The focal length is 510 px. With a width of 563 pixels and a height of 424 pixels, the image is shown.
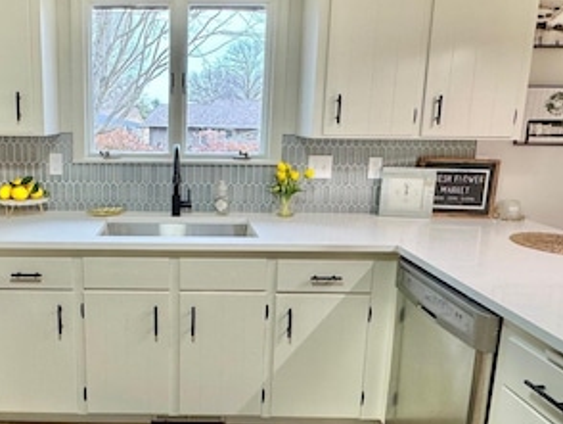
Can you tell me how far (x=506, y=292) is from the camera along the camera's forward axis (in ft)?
5.80

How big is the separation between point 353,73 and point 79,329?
1761 mm

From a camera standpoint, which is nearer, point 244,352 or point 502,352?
point 502,352

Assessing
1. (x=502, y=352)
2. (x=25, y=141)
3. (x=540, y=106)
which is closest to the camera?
(x=502, y=352)

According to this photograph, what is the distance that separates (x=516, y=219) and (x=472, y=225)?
335mm

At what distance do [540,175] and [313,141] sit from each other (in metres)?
1.28

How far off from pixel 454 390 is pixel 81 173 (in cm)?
204

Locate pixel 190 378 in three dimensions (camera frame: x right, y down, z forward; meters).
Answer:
(-0.44, 0.77, 2.30)

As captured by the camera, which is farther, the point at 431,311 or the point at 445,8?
the point at 445,8

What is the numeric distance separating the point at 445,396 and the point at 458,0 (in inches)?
69.0

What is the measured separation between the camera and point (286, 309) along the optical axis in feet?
7.59

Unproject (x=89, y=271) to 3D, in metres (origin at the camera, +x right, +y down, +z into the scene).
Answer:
(-0.86, 0.26, 2.10)

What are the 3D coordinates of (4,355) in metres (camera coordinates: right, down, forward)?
(-1.26, 0.66, 2.08)

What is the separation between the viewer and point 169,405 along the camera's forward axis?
2302 millimetres

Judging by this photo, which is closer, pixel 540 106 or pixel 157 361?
pixel 157 361

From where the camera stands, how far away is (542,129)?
3.14 meters

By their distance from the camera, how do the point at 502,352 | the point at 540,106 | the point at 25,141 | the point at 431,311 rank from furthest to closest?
the point at 540,106 > the point at 25,141 > the point at 431,311 > the point at 502,352

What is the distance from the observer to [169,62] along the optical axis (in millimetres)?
2750

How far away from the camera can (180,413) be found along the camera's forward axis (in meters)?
2.32

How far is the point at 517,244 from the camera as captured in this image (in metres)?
2.44

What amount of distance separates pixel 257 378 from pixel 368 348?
0.52 m

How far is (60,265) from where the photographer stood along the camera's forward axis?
81.3 inches

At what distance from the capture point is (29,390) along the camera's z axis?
214cm
